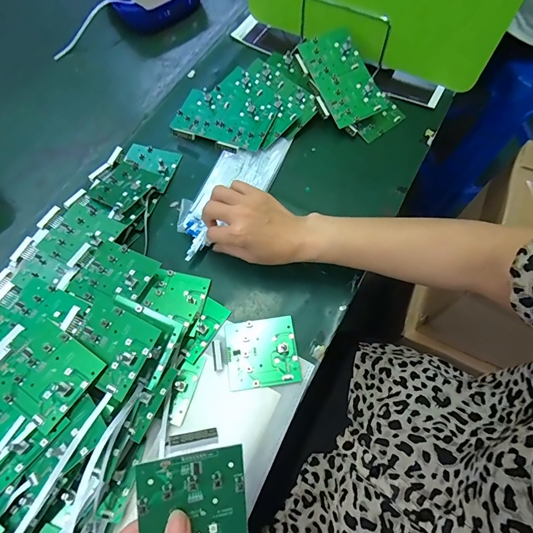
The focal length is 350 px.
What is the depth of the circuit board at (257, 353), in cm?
39.9
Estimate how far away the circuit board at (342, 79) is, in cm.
53.0
